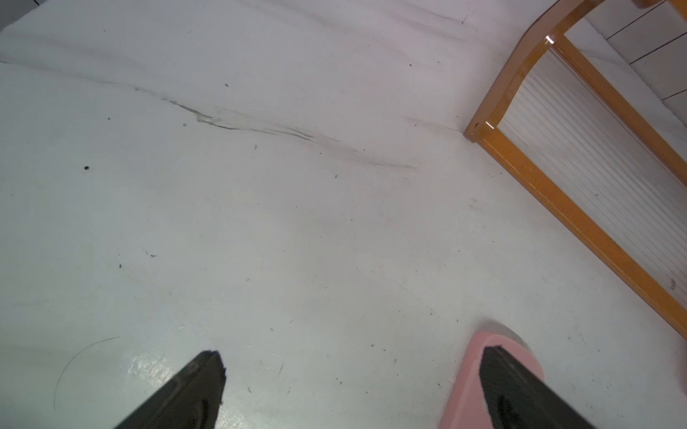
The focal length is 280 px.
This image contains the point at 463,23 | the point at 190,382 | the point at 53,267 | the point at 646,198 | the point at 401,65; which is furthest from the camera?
the point at 646,198

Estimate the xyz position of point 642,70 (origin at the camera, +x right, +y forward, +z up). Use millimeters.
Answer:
(418, 382, 190)

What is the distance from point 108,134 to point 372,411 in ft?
0.934

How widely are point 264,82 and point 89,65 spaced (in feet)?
0.415

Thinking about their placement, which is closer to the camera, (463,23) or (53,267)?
(53,267)

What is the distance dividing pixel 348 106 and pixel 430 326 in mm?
202

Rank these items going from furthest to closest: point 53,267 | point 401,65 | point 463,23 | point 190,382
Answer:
point 463,23 → point 401,65 → point 53,267 → point 190,382

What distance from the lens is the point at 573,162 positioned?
31.8 centimetres

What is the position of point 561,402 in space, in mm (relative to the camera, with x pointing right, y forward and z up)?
(58, 76, -47)

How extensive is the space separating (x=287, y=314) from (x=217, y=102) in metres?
0.170

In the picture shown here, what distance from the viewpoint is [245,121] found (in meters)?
0.228

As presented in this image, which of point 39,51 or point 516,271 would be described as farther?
point 516,271

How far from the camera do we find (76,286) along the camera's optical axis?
184 millimetres

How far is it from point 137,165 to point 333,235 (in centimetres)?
15.7

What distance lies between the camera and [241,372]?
0.674 feet

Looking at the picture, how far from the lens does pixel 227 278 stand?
210 millimetres

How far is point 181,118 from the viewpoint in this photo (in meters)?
0.214

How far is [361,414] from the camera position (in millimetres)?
227

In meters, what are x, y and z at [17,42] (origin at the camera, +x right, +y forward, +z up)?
(-0.232, 0.191, 0.115)

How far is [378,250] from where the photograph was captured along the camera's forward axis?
0.808 ft

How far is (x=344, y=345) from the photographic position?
229 mm

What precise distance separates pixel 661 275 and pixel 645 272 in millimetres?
35

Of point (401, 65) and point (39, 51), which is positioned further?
point (401, 65)
